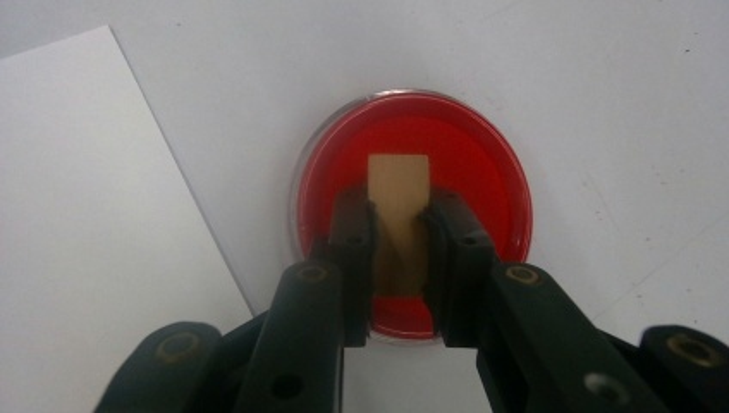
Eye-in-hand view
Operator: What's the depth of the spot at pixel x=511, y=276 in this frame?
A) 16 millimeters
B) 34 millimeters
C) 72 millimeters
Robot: C)
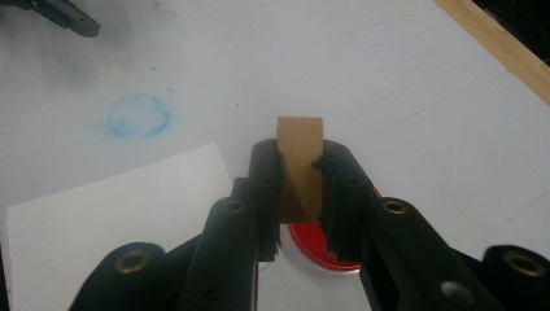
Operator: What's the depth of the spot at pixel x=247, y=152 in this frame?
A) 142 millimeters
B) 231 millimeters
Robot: B)
